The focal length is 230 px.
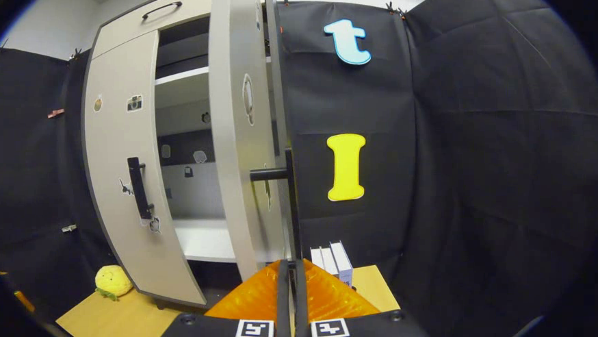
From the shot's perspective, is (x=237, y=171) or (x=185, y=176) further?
(x=185, y=176)

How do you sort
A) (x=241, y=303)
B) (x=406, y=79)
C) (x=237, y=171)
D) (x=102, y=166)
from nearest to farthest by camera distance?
(x=241, y=303) → (x=237, y=171) → (x=102, y=166) → (x=406, y=79)

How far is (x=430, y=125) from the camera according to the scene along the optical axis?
760 millimetres

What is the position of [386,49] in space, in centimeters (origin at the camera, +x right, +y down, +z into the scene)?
(34.8, -52.1, 69.2)

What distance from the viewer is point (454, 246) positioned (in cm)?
71.8

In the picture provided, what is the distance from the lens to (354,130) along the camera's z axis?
70.4 centimetres

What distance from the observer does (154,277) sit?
38.3 cm

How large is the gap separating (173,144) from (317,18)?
2.342 ft

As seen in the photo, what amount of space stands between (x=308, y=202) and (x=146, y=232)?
19.56 inches

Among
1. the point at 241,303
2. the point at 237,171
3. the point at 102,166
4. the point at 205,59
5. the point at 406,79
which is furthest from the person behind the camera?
the point at 406,79

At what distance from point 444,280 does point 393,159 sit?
2.349 ft

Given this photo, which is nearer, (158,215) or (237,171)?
(237,171)

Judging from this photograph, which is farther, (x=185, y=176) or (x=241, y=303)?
(x=185, y=176)

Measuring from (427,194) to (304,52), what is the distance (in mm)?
782

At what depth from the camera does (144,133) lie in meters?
0.354

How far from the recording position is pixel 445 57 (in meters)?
0.645

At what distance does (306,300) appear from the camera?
87mm

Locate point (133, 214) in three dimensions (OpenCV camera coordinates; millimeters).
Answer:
(-352, 116, 361)

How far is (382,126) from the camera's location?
2.376 feet

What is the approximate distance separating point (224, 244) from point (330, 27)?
33.13 inches

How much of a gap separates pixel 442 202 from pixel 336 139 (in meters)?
0.578

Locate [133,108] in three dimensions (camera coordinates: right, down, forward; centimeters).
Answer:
(-34.1, -13.8, 34.1)

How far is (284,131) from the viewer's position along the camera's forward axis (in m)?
0.271
